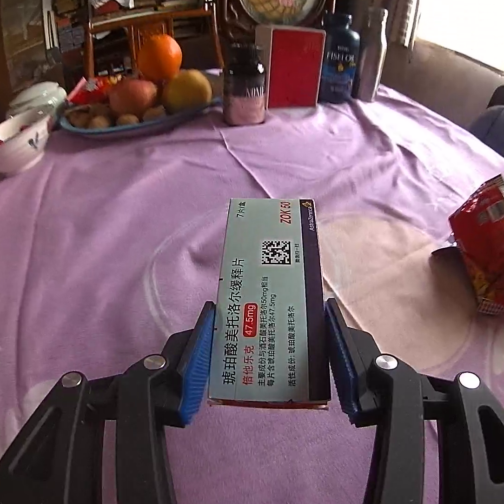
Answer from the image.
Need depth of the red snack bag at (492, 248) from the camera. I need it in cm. 18.9 cm.
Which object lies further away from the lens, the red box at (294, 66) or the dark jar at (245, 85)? The red box.
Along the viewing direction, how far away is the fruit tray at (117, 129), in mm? 328 mm.
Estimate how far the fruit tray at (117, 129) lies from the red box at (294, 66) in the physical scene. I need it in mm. 287 mm.
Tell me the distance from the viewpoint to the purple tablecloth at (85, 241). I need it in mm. 208 mm.
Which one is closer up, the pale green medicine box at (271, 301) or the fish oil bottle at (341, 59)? The pale green medicine box.
